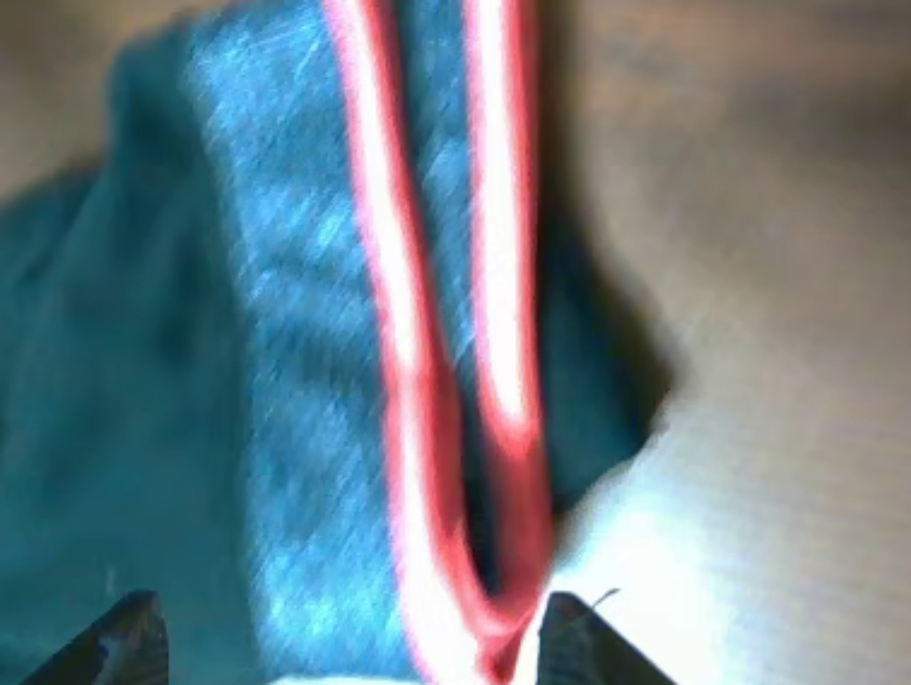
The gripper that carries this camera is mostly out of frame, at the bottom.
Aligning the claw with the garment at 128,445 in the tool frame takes 6.8 cm left and 4.7 cm down.
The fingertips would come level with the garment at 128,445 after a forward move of 12.9 cm.
